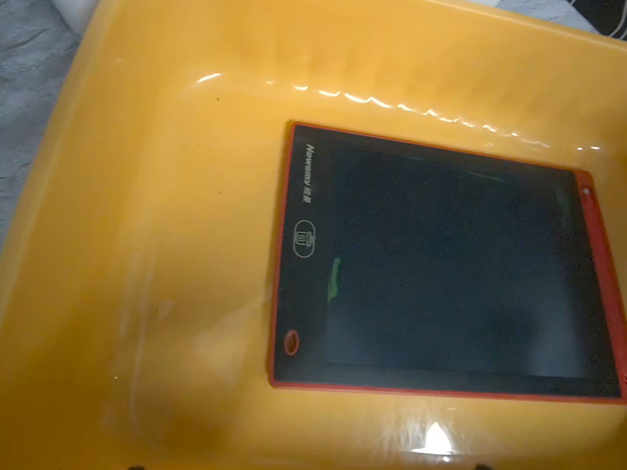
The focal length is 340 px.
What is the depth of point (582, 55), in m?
0.185
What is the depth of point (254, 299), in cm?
16.7
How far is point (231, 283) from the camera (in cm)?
16.7
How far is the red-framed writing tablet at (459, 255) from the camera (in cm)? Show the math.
Physical size ≈ 12.6 cm
Edges: (453, 394), (465, 151)
Size in the image = √((465 - 453)² + (394 - 151)²) = 243 px
Depth = focal length × physical size / size in the image = 340 × 12.6 / 243 = 17.6 cm
